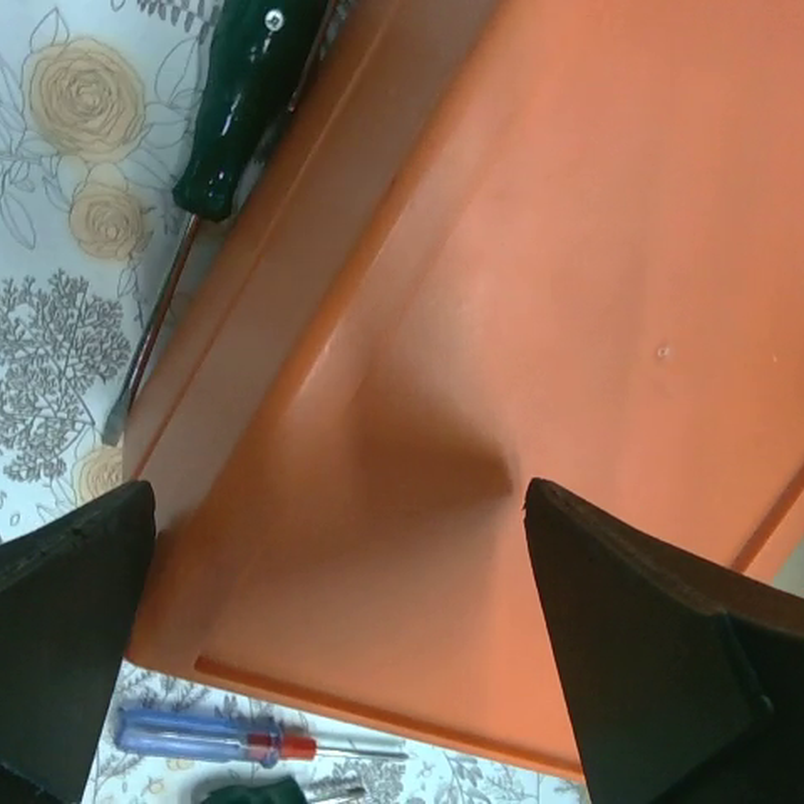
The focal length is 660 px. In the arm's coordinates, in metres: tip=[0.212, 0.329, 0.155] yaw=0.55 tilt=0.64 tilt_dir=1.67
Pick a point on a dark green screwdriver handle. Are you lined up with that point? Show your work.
Dark green screwdriver handle: at (265, 37)
Spot straight below the gripper: (339, 494)
Error right in the image: about 0.008 m (as if seen from straight overhead; perspective puts the point's pixel left of the landing spot)
Error up in the image: about 0.115 m
Image right, in the arm's axes = (cos(yaw), sin(yaw)) = (cos(0.55), sin(0.55)) = (0.853, 0.523)
Image up, in the arm's axes = (-sin(yaw), cos(yaw)) = (-0.523, 0.853)
Move = error right * image right + error up * image up = 0.008 * (0.853, 0.523) + 0.115 * (-0.523, 0.853) = (-0.053, 0.102) m
Target = tip + move = (0.212, 0.329) + (-0.053, 0.102) = (0.159, 0.431) m
Distance to move = sqrt((-0.053)^2 + 0.102^2) = 0.115 m
Lined up (within 0.02 m)? 0.115 >= 0.02, so no
